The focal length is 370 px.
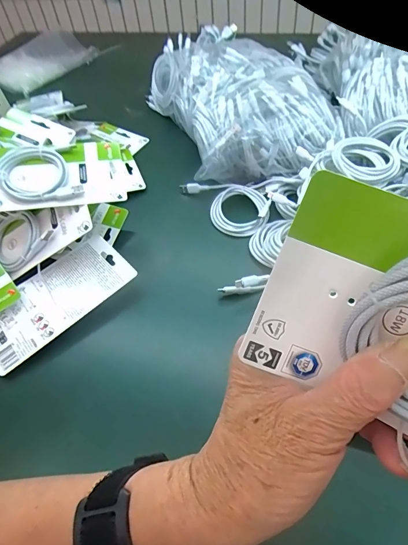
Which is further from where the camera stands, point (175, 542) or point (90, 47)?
point (90, 47)

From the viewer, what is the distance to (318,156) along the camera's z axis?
45.8 centimetres

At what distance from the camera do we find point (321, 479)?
0.166 m

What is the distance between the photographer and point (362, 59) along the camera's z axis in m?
0.530

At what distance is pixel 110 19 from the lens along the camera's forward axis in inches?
46.76

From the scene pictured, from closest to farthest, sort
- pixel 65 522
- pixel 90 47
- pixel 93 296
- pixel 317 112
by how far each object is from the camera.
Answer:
pixel 65 522, pixel 93 296, pixel 317 112, pixel 90 47

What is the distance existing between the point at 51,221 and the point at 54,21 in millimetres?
1067

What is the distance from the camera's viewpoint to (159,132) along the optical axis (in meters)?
0.660

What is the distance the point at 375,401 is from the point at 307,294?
5.4 cm

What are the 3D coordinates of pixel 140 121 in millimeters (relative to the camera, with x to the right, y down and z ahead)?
(-117, -279, 684)

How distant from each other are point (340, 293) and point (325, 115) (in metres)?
0.394

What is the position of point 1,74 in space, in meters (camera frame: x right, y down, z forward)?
(-0.383, -0.373, 0.700)

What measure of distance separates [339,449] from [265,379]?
0.145ft

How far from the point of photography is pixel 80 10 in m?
1.168

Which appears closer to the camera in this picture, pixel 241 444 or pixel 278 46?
pixel 241 444

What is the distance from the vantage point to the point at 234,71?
528 mm

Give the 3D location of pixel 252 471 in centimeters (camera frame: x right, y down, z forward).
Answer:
(2.2, 9.1, 16.9)

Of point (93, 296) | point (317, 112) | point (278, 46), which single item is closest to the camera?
point (93, 296)

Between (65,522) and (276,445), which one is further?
(65,522)

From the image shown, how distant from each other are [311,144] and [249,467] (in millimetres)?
430

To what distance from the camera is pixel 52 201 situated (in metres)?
0.434

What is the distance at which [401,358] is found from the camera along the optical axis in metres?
0.157

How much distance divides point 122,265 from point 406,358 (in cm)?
35.5
